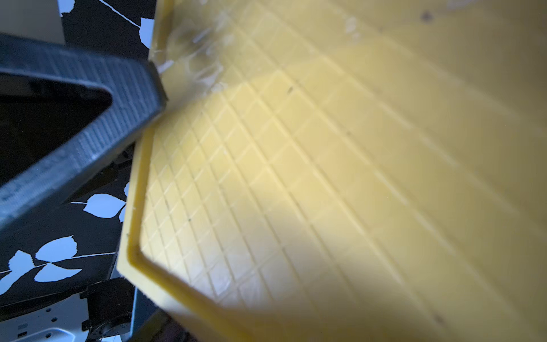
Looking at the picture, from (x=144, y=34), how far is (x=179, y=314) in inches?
24.05

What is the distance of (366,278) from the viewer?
0.048 meters

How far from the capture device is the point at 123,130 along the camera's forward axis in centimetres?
6.1

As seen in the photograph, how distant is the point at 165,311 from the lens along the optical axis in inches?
3.07

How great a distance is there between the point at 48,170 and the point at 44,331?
0.401 m

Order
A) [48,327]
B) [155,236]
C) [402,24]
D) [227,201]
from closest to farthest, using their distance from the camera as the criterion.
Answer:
[402,24], [227,201], [155,236], [48,327]

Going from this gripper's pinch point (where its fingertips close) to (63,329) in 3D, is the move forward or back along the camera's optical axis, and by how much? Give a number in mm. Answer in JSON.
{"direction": "forward", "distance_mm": 197}

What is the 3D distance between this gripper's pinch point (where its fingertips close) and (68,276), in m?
0.782

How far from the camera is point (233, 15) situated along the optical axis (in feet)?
0.230

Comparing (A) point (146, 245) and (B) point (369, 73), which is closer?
(B) point (369, 73)

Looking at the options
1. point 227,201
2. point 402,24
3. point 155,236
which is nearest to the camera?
point 402,24

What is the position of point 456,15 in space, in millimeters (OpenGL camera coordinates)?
(39, 31, -40)

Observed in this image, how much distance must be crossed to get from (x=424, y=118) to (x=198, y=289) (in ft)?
0.285

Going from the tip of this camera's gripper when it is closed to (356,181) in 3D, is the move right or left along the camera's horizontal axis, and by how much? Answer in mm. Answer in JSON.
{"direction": "right", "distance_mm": 20}

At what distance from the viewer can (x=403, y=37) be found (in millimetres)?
43

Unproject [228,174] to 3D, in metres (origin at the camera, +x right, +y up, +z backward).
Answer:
(-0.014, 0.000, -0.065)

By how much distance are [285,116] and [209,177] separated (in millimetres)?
35

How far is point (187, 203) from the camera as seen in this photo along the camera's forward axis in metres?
0.076

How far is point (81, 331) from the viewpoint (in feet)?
0.993

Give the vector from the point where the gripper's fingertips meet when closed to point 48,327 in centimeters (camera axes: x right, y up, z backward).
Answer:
(-33.0, -15.8, -18.8)

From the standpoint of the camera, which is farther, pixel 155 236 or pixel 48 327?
pixel 48 327

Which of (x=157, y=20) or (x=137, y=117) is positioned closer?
(x=137, y=117)

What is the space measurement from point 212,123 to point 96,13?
0.567 m

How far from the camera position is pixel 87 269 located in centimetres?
58.6

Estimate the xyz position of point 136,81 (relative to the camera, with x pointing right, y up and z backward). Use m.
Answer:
(-0.041, 0.027, -0.059)

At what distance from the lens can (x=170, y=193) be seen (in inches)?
3.26
